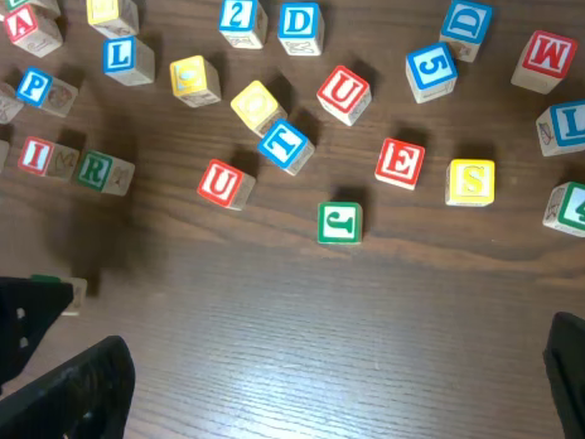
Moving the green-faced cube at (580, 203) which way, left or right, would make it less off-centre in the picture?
Left
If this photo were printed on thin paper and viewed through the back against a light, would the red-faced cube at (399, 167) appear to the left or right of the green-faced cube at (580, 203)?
Right
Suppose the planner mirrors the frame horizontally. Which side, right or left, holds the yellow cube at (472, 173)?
Left
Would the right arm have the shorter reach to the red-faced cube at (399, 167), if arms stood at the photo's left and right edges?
Yes
